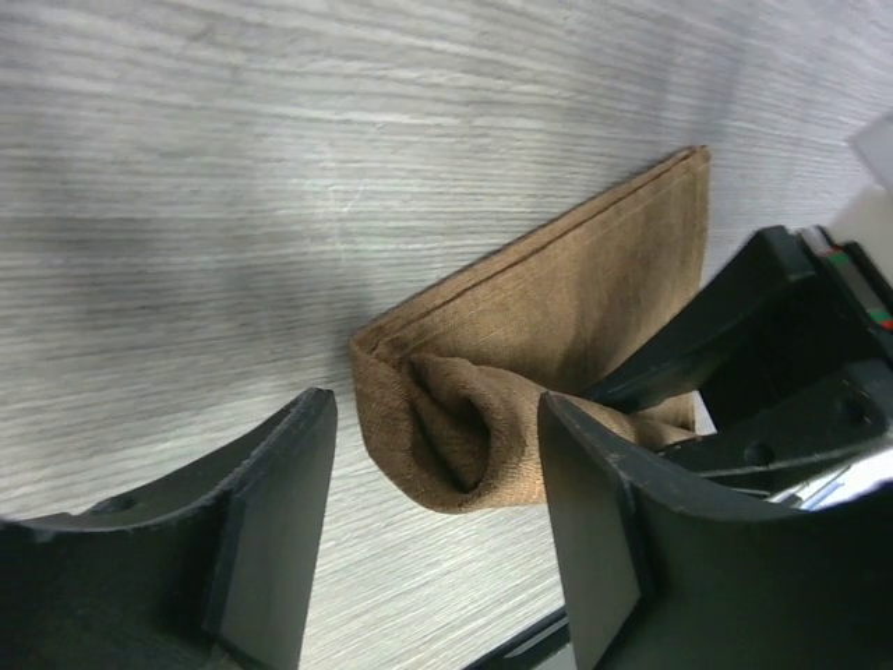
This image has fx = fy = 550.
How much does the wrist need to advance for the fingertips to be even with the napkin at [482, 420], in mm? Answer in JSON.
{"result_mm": 7}

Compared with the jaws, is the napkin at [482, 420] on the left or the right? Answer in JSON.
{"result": "right"}

